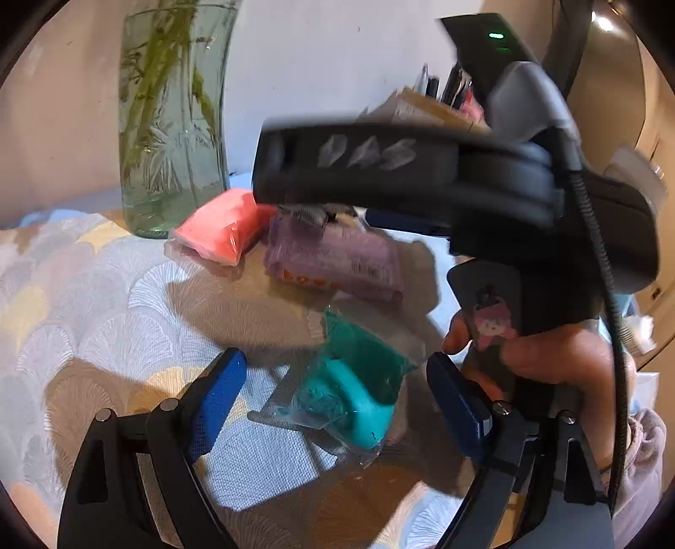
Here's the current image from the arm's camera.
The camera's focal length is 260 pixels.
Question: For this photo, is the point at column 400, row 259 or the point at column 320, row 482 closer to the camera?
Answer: point at column 320, row 482

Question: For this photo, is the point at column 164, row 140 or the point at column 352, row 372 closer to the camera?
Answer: point at column 352, row 372

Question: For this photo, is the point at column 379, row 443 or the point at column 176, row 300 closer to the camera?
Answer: point at column 379, row 443

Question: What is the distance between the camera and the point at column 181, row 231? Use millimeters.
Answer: 130

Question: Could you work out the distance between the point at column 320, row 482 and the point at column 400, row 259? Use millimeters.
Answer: 149

